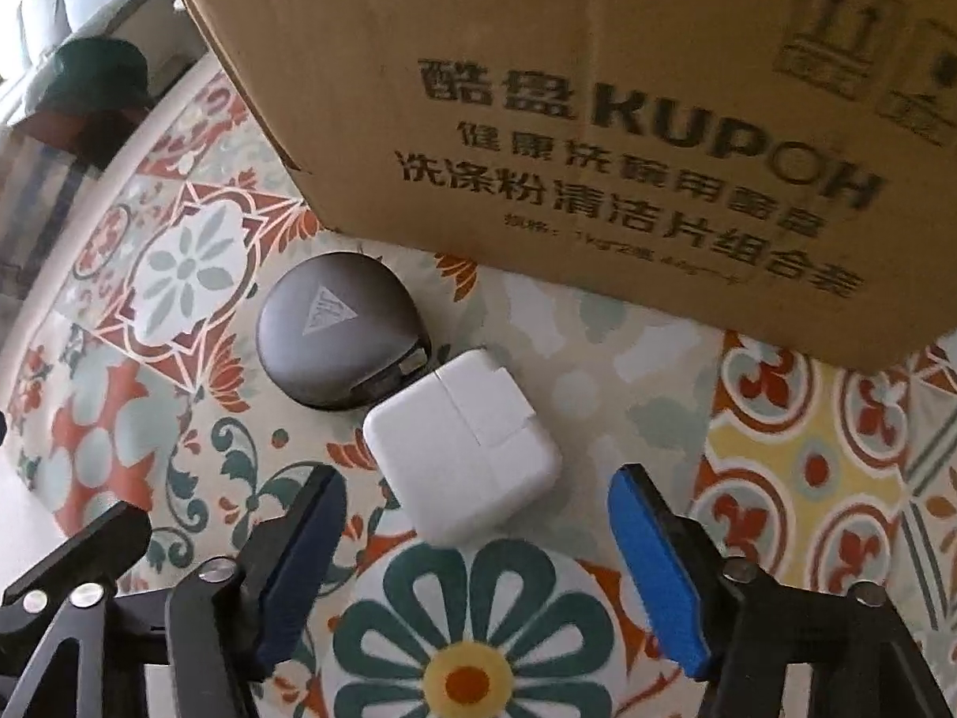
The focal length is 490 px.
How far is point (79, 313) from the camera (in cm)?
19.8
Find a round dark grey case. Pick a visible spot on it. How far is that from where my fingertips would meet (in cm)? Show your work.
Where the fingertips would meet: at (479, 483), depth ≈ 12.9 cm
Round dark grey case: at (340, 340), depth ≈ 14.1 cm
Forward = object depth − fingertip depth = 14.1 − 12.9 = 1.2 cm
Right of the fingertips ≈ -4.1 cm
Down from the fingertips ≈ -3.9 cm
Straight-line distance = √(forward² + right² + down²) = √(1.2² + (-4.1)² + (-3.9)²) = 5.8 cm
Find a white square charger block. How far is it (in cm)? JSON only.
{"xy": [465, 455], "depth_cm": 12.2}
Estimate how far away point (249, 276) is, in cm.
18.9
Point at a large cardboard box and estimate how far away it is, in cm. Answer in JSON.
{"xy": [627, 82], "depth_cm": 8.0}
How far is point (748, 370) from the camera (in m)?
0.149
